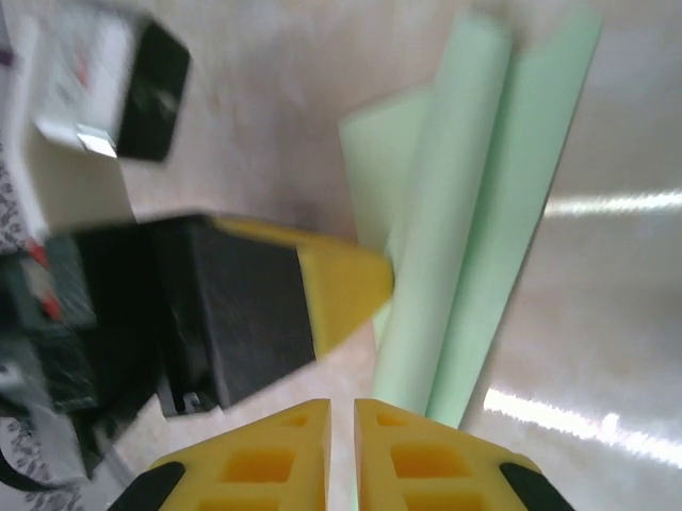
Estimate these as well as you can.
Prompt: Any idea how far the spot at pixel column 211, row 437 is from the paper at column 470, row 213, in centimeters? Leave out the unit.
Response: 26.6

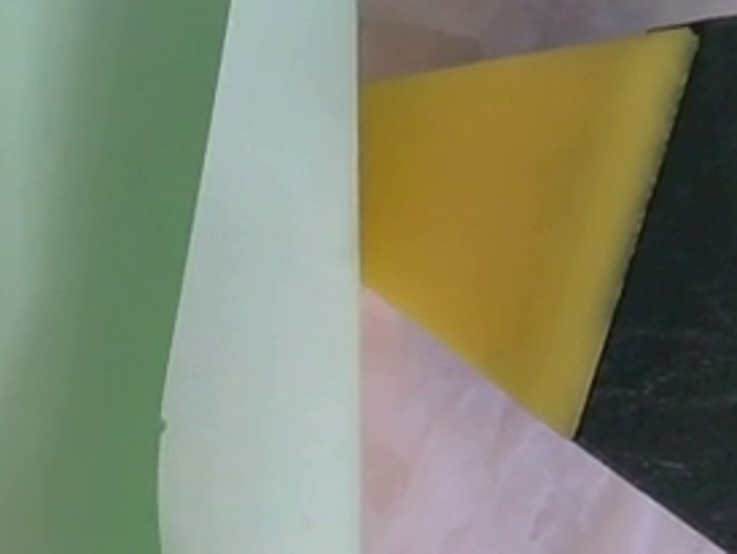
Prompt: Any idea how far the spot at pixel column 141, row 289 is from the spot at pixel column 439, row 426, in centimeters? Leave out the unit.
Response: 7.0

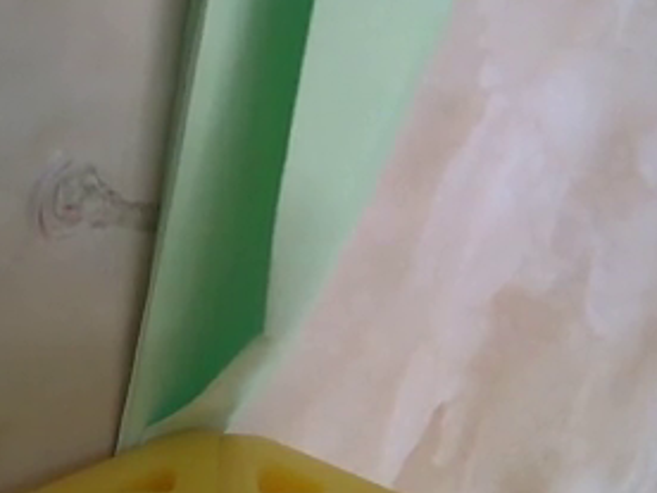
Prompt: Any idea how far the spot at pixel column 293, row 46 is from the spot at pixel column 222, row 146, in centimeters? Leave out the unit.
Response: 1.0

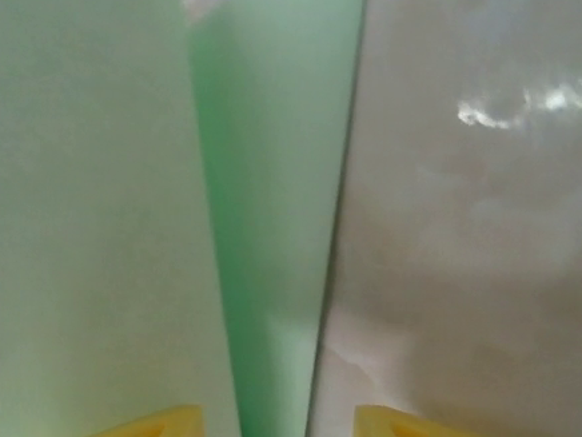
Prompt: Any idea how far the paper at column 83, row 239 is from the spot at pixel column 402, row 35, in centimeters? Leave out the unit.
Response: 5.9

